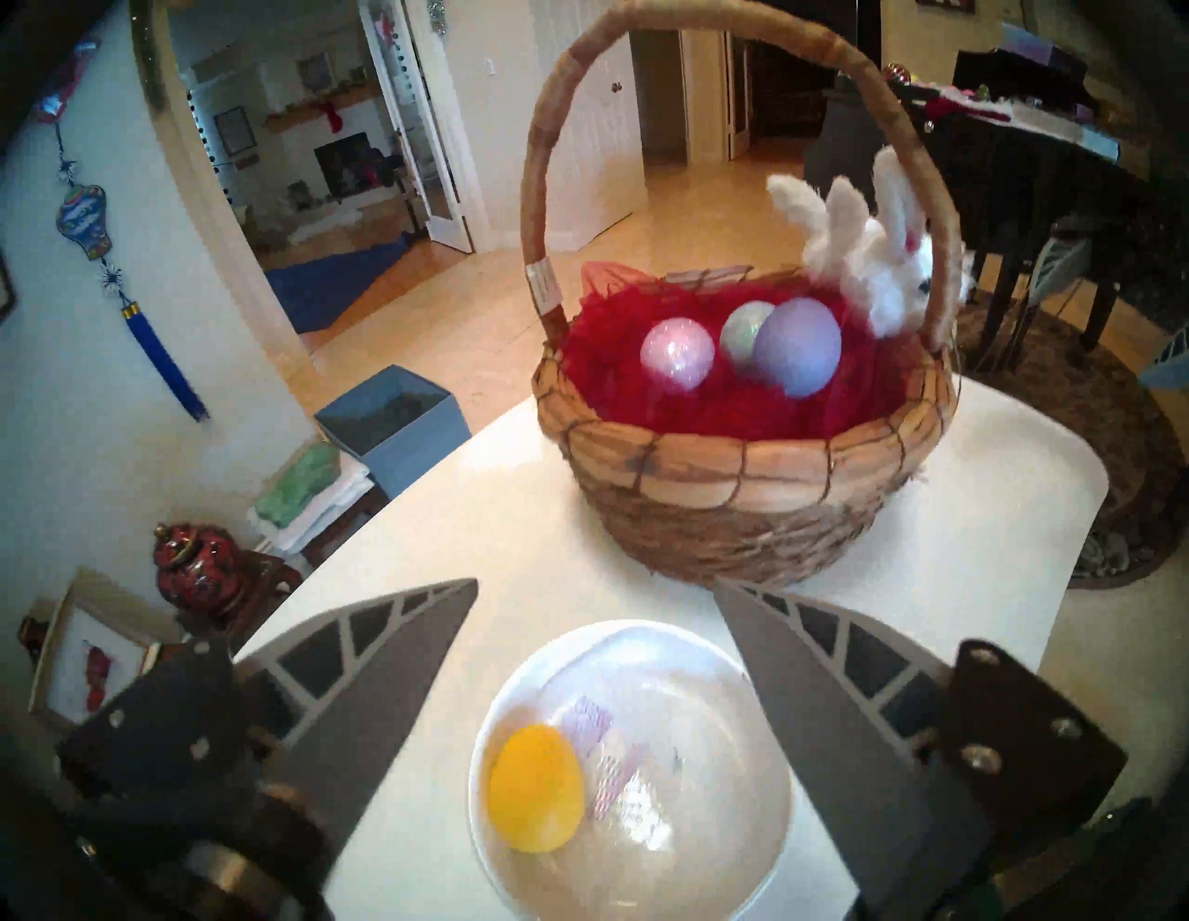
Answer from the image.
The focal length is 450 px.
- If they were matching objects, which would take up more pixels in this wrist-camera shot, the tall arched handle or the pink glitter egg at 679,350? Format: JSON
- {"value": "the tall arched handle"}
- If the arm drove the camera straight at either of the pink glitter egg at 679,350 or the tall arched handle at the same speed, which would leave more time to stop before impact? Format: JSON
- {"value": "the pink glitter egg"}
